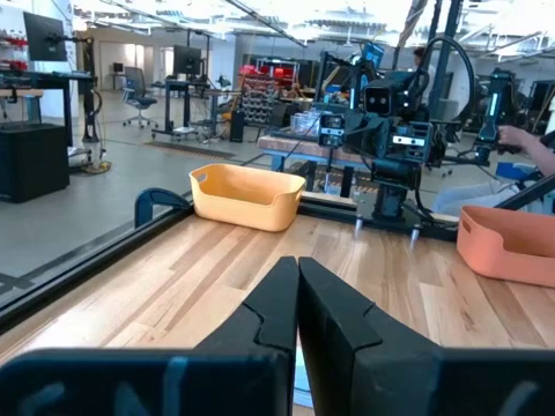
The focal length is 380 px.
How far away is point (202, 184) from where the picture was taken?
0.721 metres

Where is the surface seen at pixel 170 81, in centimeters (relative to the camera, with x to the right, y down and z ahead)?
(-135.6, -160.4, 471.7)

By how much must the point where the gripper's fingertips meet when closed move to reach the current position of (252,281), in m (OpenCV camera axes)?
(-0.040, 0.077, 0.385)

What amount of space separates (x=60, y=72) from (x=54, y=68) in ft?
0.434

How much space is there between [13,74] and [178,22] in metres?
2.156

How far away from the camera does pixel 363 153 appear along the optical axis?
0.645 meters

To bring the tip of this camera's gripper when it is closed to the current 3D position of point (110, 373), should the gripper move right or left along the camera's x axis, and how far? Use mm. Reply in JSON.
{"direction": "left", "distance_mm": 23}

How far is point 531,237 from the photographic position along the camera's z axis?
66.0 centimetres

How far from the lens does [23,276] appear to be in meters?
1.930

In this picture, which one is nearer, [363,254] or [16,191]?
[363,254]

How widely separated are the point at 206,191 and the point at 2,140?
112.18 inches

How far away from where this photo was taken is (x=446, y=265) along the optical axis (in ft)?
2.008

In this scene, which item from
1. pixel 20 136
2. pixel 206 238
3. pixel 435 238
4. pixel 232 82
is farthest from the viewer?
pixel 232 82

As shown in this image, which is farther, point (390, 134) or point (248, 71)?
point (248, 71)

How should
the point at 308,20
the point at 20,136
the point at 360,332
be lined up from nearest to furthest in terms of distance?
the point at 360,332 → the point at 20,136 → the point at 308,20

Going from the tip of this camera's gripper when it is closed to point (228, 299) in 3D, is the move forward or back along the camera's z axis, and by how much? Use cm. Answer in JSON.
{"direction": "forward", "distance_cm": 33.9}

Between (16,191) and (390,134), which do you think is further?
(16,191)

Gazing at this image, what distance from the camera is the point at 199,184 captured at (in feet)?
2.270

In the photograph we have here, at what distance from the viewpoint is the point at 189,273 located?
1.630 feet

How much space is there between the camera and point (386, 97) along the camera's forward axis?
24.85 inches

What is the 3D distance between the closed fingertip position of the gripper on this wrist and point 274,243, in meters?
0.517

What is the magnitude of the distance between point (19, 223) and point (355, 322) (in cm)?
306.8

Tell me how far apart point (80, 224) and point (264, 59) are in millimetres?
3115

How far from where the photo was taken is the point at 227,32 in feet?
15.325

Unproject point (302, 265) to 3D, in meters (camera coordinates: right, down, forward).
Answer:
(0.006, 0.015, 0.099)

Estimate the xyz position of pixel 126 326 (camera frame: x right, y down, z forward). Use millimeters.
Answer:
(-155, 121, 378)

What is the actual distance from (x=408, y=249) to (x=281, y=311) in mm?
634
